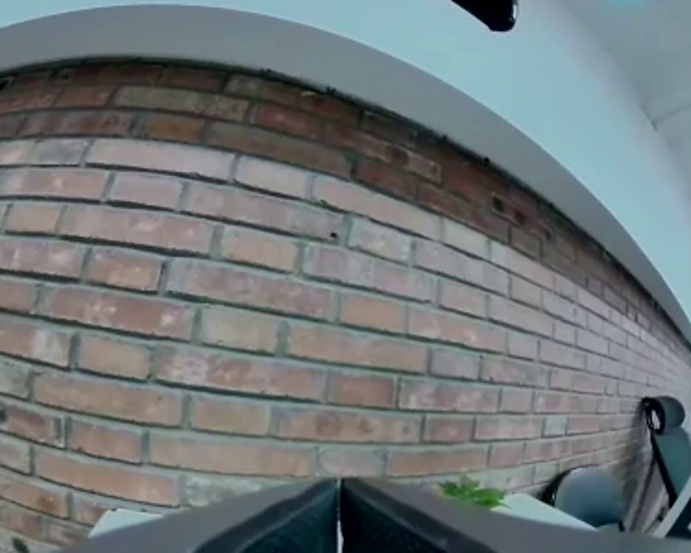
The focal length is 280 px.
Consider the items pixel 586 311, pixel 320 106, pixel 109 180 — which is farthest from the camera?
pixel 586 311

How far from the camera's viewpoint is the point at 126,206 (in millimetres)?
335

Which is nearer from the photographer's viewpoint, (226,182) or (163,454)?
(163,454)

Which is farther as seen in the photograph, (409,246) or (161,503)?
(409,246)

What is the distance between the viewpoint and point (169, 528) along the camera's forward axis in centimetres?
4.9

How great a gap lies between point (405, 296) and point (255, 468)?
342 millimetres

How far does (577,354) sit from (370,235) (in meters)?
0.632

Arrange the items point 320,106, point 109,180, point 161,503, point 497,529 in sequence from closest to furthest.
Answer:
1. point 497,529
2. point 161,503
3. point 109,180
4. point 320,106

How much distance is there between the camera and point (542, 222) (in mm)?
620

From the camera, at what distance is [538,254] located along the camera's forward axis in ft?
1.935

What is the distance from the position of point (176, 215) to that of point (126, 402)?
0.259 metres

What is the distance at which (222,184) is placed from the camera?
387 millimetres

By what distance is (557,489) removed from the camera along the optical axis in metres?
0.439

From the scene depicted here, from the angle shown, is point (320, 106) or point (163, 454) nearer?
point (163, 454)

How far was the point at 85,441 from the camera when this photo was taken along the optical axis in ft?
0.784

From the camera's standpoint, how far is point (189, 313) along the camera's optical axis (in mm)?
331

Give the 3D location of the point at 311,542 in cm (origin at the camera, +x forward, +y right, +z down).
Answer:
(6.5, -1.1, 8.7)

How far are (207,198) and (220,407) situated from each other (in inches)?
11.34

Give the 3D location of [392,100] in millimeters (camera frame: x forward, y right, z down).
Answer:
(444, 77, -292)

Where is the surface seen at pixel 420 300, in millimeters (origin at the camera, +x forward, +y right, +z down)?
(450, 122, 37)

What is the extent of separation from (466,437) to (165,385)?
1.634 feet

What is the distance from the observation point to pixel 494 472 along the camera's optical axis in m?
0.431

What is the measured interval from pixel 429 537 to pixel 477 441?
1.636 feet
